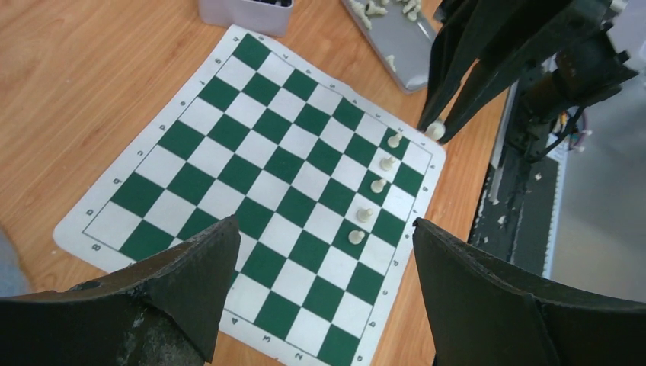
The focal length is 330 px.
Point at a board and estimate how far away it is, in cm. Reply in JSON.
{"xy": [261, 148], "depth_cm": 39.0}
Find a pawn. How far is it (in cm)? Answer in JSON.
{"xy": [355, 238], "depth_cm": 38.0}
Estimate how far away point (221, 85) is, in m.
0.40
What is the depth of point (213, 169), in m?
0.36
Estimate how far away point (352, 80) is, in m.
0.46
